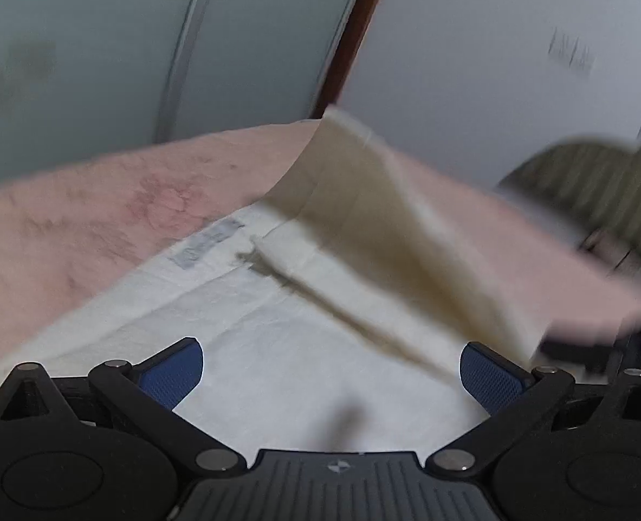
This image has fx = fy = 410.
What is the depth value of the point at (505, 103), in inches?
Around 48.4in.
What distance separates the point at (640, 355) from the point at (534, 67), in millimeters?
Roughly 1353mm in a straight line.
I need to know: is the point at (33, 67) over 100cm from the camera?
No
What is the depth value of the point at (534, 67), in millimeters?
1140mm from the camera.
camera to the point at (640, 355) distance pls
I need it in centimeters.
Depth: 15.1cm.
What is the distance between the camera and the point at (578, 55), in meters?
1.051m from the camera.
